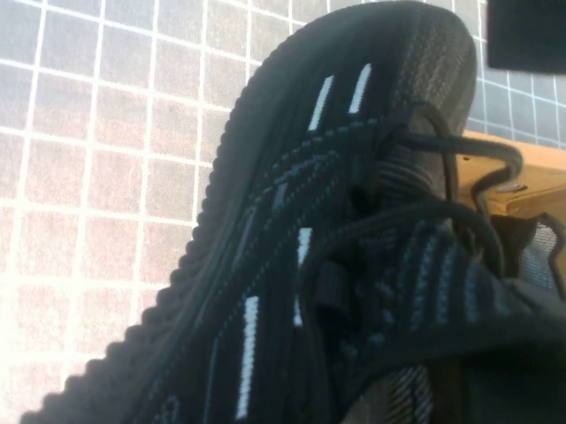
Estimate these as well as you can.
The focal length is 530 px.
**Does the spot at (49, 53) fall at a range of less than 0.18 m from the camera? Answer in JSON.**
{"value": false}

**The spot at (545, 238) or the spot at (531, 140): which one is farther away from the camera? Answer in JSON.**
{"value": "spot at (531, 140)"}

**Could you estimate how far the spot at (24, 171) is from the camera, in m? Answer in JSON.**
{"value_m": 0.353}

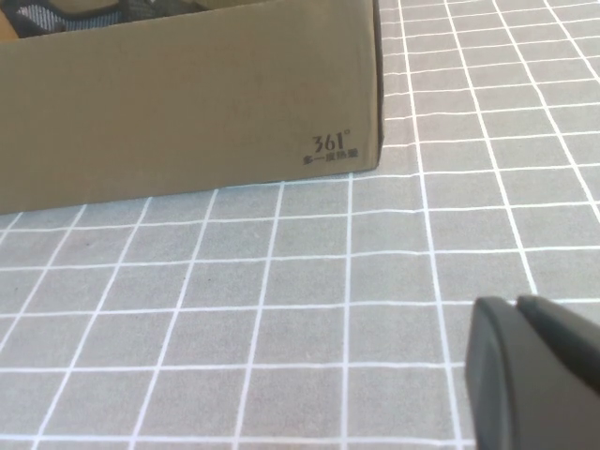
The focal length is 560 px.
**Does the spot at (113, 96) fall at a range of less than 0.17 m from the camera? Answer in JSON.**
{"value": false}

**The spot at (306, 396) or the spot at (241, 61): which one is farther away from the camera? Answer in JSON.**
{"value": "spot at (241, 61)"}

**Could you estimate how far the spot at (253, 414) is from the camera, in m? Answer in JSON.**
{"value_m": 0.261}

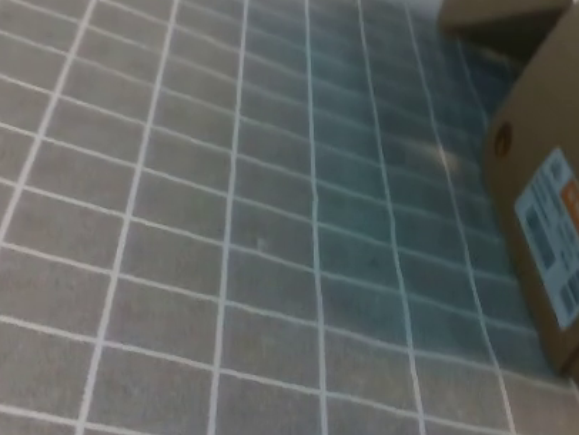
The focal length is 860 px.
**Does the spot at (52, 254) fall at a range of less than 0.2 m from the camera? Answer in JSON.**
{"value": false}

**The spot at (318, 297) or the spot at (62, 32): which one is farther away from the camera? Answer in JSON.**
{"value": "spot at (62, 32)"}

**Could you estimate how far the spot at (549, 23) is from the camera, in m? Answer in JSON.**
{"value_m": 0.579}

